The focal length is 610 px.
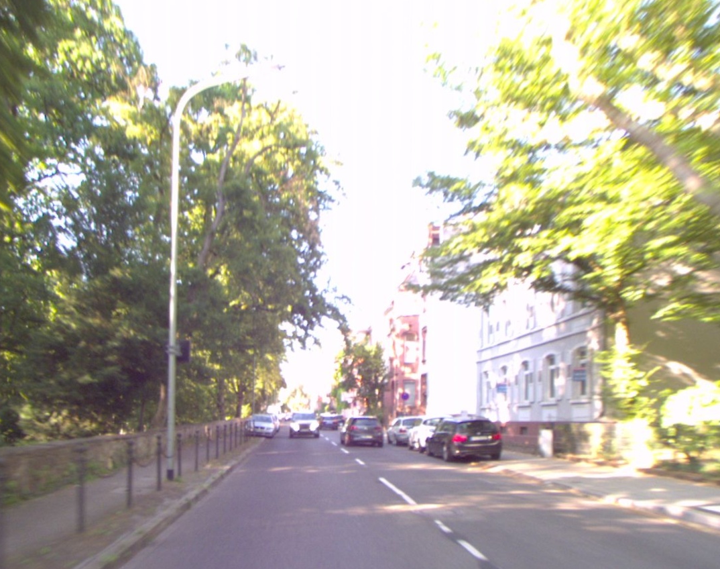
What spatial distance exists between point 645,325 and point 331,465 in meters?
12.0

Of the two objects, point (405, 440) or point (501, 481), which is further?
point (405, 440)

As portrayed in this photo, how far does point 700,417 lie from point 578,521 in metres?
10.6

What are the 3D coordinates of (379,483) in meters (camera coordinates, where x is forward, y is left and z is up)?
(13.19, -0.44, -4.44)

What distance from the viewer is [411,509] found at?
383 inches

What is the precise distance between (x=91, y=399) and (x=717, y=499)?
46.2 ft

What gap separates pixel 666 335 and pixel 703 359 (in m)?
1.52

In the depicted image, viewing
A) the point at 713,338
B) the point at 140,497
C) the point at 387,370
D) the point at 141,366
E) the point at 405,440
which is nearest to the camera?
the point at 140,497

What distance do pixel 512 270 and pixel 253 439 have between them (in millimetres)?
17239

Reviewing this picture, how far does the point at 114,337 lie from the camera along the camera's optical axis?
54.1ft

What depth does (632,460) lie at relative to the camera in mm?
16186

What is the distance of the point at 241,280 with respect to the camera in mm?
24906

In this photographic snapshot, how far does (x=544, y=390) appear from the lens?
26.3 m

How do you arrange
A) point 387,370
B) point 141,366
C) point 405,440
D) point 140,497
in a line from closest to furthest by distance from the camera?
point 140,497 → point 141,366 → point 405,440 → point 387,370

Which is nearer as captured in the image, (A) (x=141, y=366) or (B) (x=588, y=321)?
(A) (x=141, y=366)

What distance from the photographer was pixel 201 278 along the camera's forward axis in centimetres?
2305

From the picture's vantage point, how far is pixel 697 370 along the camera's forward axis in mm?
21903

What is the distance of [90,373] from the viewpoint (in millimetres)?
16738

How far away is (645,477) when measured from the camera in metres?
14.2

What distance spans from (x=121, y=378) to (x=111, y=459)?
3.12m

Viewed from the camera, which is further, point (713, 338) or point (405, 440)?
point (405, 440)

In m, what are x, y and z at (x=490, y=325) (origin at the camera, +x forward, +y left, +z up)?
(33.53, -6.77, -2.39)

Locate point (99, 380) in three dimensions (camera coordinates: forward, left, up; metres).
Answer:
(15.08, 6.77, -2.45)
